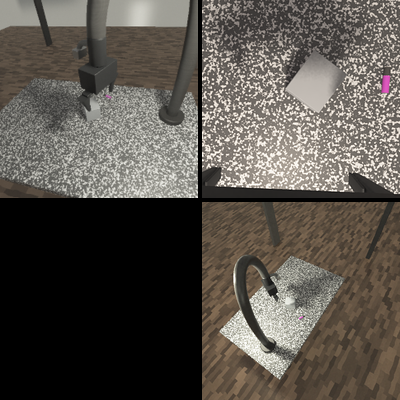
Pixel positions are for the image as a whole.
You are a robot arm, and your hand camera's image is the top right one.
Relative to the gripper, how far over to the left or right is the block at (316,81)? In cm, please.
Right: 4.1 centimeters.
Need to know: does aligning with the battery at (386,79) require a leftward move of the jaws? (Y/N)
N.
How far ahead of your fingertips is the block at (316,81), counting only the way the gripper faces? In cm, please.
9.1 centimeters.
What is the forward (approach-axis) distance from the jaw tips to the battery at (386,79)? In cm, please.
14.0 centimeters.
